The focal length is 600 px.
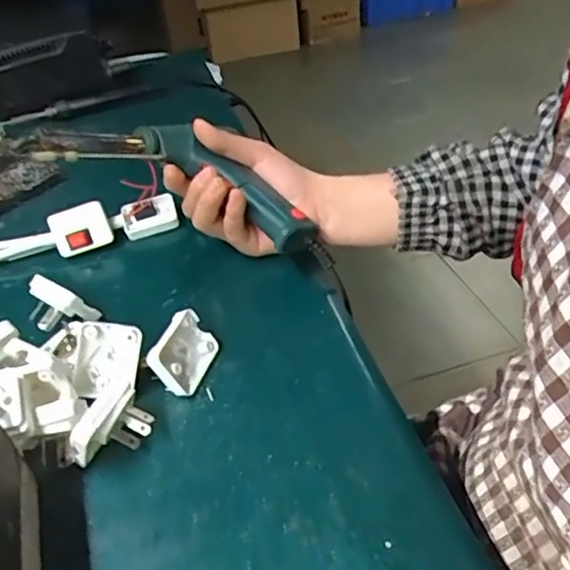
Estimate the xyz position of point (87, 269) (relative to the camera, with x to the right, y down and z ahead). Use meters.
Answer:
(-0.175, -0.014, 0.530)

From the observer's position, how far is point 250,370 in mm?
397

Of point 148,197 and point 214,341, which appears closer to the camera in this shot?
point 214,341

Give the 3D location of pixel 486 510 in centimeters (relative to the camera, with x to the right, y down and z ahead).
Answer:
(11.3, 12.7, 33.8)

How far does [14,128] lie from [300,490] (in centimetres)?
60.9

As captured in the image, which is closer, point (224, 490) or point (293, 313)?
point (224, 490)

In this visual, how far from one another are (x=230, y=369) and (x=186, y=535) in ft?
0.374

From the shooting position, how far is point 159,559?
307mm

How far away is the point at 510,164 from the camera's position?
0.434 meters

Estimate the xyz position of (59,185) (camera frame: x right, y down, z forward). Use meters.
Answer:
(-0.233, -0.102, 0.620)

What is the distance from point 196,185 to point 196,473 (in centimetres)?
21.6

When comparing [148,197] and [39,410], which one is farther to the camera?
[148,197]

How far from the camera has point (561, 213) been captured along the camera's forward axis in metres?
0.256

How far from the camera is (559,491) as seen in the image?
9.72 inches

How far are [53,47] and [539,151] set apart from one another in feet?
1.866

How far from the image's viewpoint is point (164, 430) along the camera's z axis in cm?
37.1

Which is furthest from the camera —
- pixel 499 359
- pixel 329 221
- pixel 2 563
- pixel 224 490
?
pixel 499 359

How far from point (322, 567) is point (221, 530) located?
5.7cm

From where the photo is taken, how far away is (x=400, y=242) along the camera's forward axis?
0.470 m

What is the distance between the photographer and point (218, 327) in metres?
0.435

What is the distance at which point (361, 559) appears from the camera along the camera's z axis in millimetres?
294

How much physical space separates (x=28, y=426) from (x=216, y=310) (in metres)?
0.162

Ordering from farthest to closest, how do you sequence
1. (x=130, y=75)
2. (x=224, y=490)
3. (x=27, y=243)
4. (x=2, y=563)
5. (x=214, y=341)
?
(x=130, y=75), (x=27, y=243), (x=214, y=341), (x=224, y=490), (x=2, y=563)
